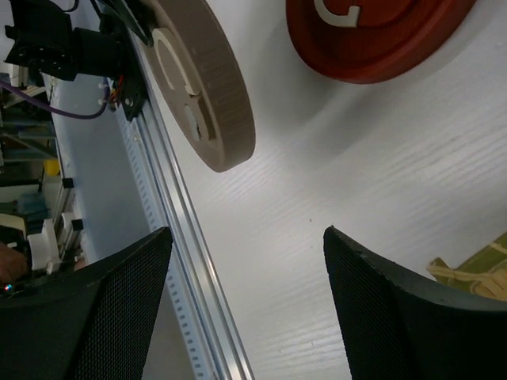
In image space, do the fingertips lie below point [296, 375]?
No.

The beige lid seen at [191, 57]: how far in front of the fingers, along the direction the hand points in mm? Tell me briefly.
57 mm.

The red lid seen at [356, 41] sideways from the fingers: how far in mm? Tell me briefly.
66 mm to the right.

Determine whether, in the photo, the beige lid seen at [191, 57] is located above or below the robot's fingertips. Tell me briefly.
In the photo, the beige lid seen at [191, 57] is above the robot's fingertips.

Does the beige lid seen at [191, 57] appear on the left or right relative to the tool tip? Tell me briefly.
Going by the photo, left.

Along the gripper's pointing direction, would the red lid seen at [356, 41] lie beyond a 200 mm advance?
No.

